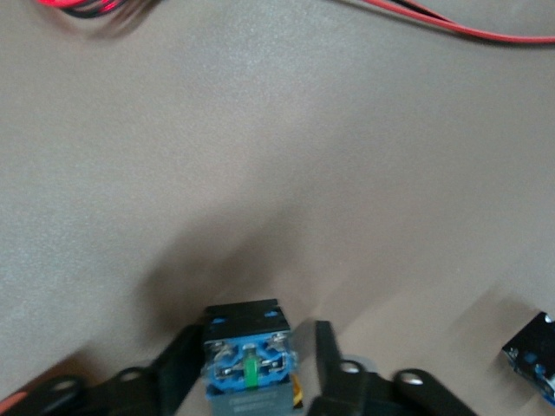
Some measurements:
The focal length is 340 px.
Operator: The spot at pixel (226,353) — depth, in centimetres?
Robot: About 12.4 centimetres.
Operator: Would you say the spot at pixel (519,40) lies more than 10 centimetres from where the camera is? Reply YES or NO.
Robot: YES
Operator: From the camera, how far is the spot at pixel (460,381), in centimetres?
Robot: That's 18.6 centimetres.
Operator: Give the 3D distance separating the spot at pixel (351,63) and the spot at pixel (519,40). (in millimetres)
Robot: Best guess: 83 millimetres.
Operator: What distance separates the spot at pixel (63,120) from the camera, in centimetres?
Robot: Depth: 12.4 centimetres.
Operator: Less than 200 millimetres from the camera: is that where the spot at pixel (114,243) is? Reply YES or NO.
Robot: YES
